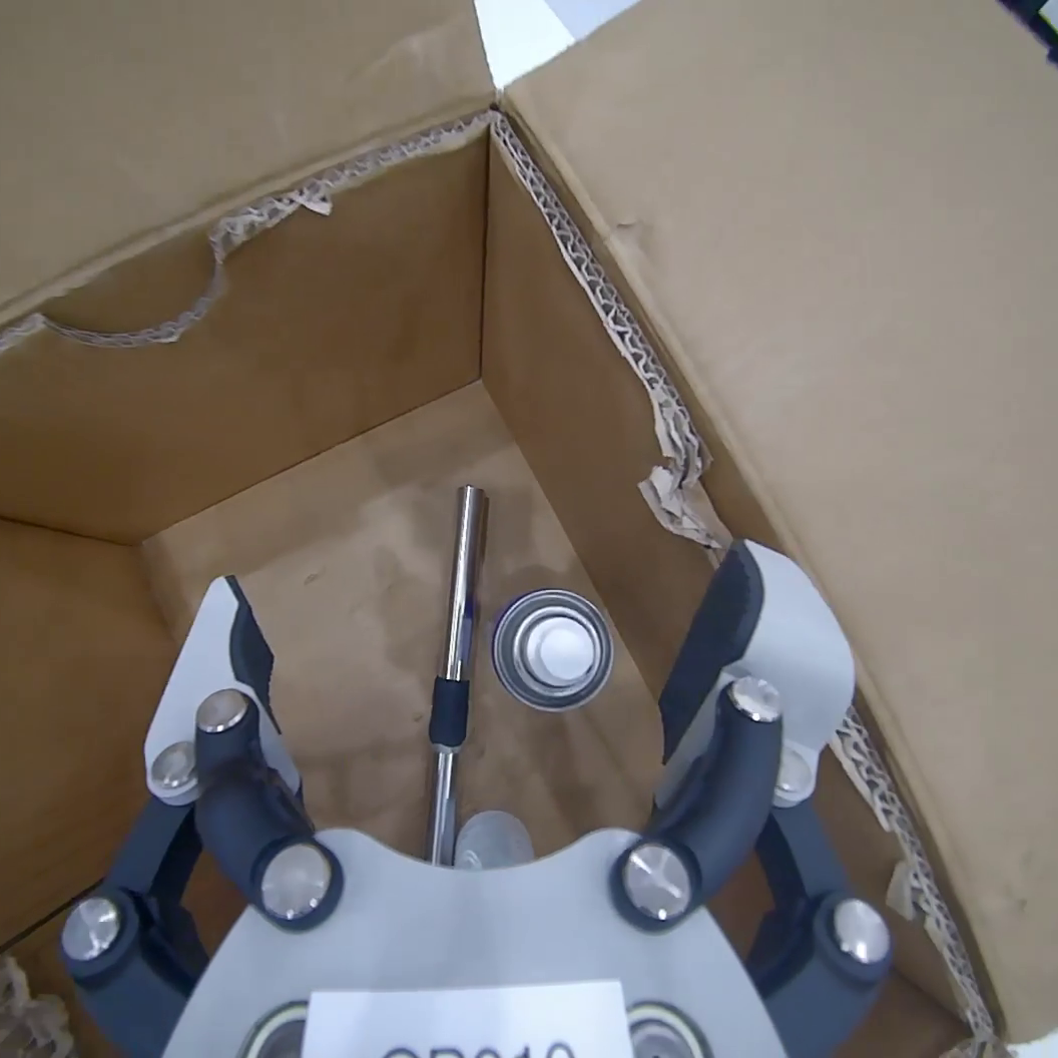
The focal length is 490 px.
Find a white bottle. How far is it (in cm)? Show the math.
Pixel: (493, 839)
Opposite edges: (456, 841), (530, 838)
Size in pixels = √((530 − 456)² + (841 − 838)²) = 74 px
Physical size ≈ 3.7 cm
Depth = focal length × physical size ÷ size in pixels = 490 × 3.7 ÷ 74 = 24.5 cm
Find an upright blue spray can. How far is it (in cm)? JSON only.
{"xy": [554, 647], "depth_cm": 16.6}
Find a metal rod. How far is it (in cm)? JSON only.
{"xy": [458, 601], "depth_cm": 24.9}
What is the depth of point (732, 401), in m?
0.119
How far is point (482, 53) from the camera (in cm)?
12.3
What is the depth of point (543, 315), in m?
0.166
